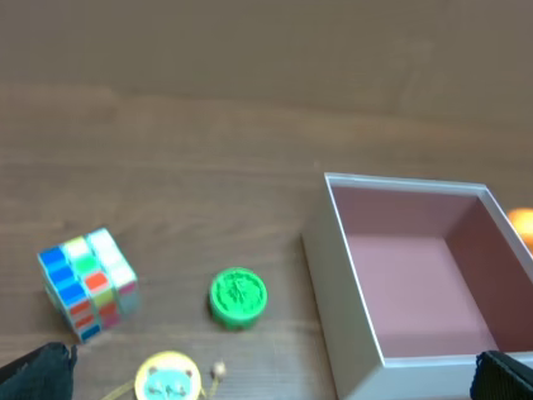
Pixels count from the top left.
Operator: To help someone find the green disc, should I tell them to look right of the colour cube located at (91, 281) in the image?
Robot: Yes
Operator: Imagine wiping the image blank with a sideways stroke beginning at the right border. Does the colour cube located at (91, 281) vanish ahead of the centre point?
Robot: No
